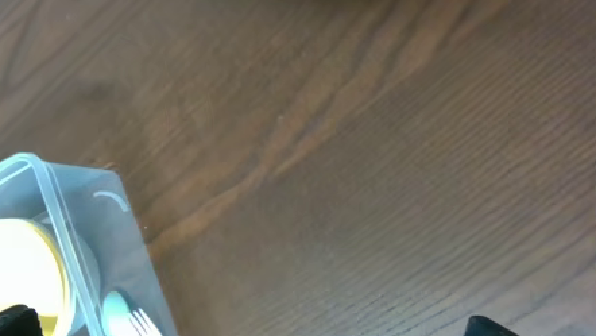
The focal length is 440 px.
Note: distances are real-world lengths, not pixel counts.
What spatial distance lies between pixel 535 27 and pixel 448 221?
130 mm

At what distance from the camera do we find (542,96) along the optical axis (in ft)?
0.940

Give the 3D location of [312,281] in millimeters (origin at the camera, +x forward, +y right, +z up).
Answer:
(323, 10, -84)

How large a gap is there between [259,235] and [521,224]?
17.5 cm

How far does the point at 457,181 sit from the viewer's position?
298mm

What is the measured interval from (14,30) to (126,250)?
259mm

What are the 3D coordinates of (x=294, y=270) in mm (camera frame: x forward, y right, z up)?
(327, -3, -77)

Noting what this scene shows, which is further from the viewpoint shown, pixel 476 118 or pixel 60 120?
pixel 60 120

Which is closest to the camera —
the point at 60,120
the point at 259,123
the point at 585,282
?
the point at 585,282

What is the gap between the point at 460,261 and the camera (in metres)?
0.296

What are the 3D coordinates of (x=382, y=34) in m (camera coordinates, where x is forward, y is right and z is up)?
(0.315, 0.057, 0.092)

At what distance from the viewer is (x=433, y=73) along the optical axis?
305mm

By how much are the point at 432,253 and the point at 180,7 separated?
0.274m

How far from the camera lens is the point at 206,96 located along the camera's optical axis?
0.352 metres

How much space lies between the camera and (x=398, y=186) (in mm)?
308

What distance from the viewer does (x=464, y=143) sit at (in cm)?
29.8

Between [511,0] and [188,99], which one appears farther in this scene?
[188,99]

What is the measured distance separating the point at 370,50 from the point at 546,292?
0.191 meters

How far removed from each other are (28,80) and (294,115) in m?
0.281

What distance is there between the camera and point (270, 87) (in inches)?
13.28

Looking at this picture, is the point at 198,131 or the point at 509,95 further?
the point at 198,131

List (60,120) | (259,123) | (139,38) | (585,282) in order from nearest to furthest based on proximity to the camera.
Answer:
(585,282), (259,123), (139,38), (60,120)

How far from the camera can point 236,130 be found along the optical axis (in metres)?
0.344
